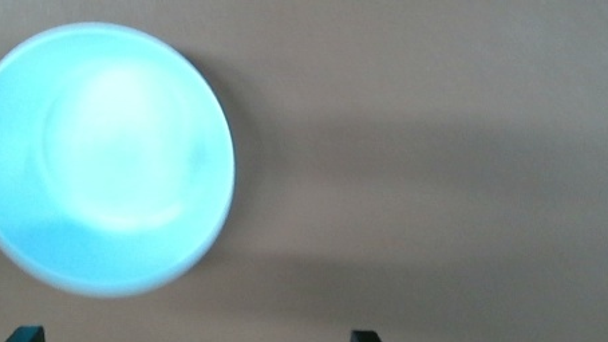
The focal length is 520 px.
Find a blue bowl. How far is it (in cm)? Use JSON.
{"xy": [101, 169], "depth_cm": 27.0}
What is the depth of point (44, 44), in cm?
22.5
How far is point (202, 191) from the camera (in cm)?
25.5
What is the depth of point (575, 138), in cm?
26.2
